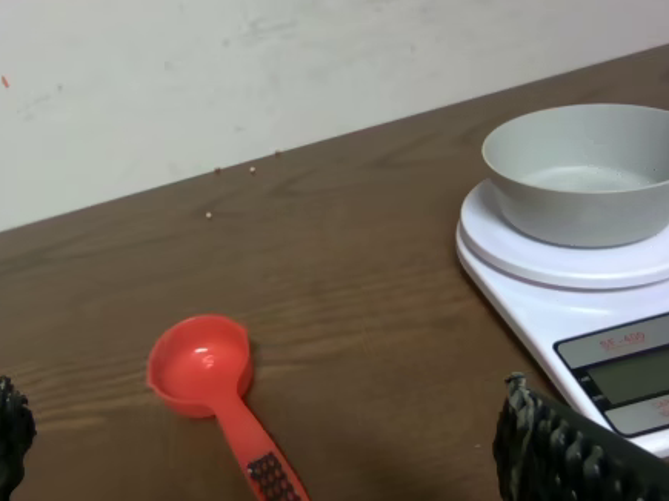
Check whether the bowl located at (595, 165) sits less than 9.3 in away from the jaw tips. Answer yes or no.
=> no
Determine if the red scoop located at (199, 369) is positioned left of the end effector. Answer yes or no.
=> yes
how far from the white scale located at (629, 315) are the gripper tips right now
In inches, please. Number only.
=> 10.1
